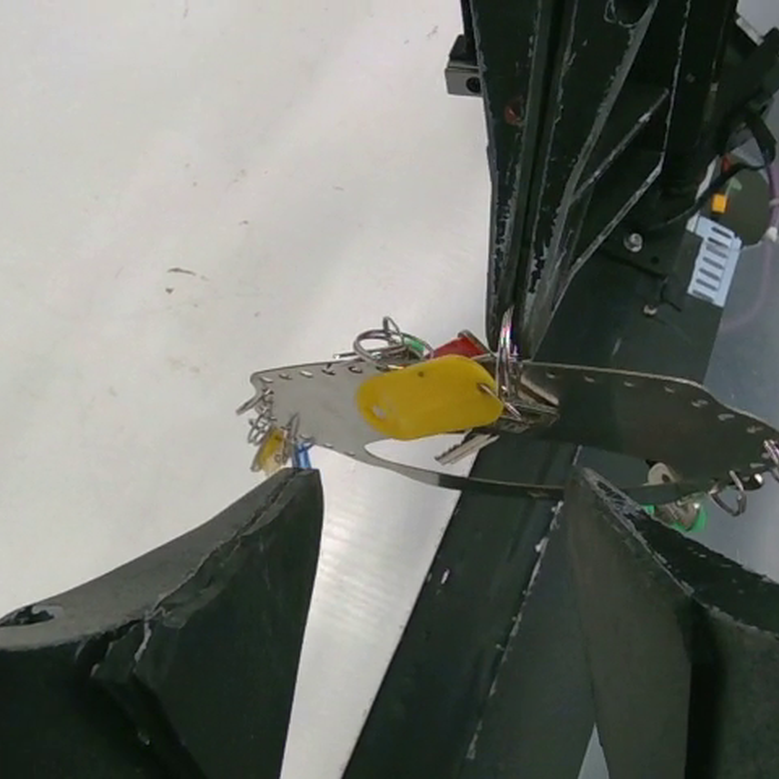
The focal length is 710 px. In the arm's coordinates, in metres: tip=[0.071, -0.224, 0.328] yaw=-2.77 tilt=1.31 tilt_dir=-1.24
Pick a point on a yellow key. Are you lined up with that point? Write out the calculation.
Yellow key: pixel (427, 400)
Spot straight below the gripper: (358, 635)
Offset right in the picture ≈ 0.000 m
Offset up in the picture ≈ 0.030 m
Picture right, in the arm's axes = (cos(yaw), sin(yaw)) = (cos(-2.77), sin(-2.77)) = (-0.932, -0.363)
Picture up, in the arm's axes = (-sin(yaw), cos(yaw)) = (0.363, -0.932)
Move = offset right × picture right + offset up × picture up = 0.000 × (-0.932, -0.363) + 0.030 × (0.363, -0.932) = (0.011, -0.028) m
Target = tip + move = (0.071, -0.224) + (0.011, -0.028) = (0.082, -0.252) m
Length of the move = √(0.011² + (-0.028)²) = 0.030 m
Lined up (within 0.02 m)? 0.030 ≥ 0.02, so no
